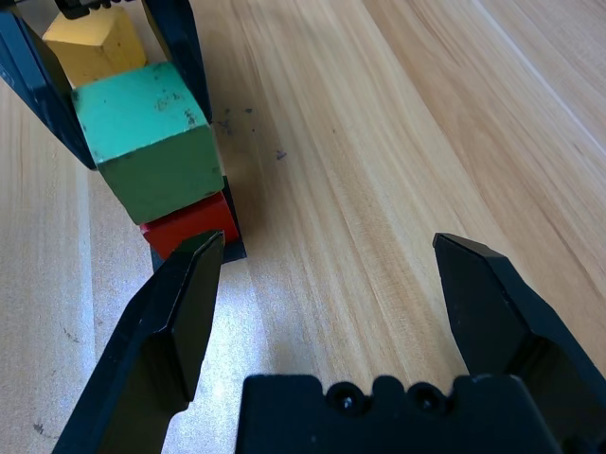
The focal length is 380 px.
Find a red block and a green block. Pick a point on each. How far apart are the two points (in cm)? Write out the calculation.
Red block: pixel (189, 223), depth ≈ 17.1 cm
Green block: pixel (143, 131), depth ≈ 13.0 cm
Difference across the image ≈ 3.2 cm
Depth difference = 17.1 - 13.0 = 4.1 cm
Distance = sqrt(difference across the image^2 + depth difference^2) = sqrt(3.2^2 + 4.1^2) = 5.2 cm
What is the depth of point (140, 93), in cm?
14.0
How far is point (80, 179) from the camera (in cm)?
22.8
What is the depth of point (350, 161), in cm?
23.2
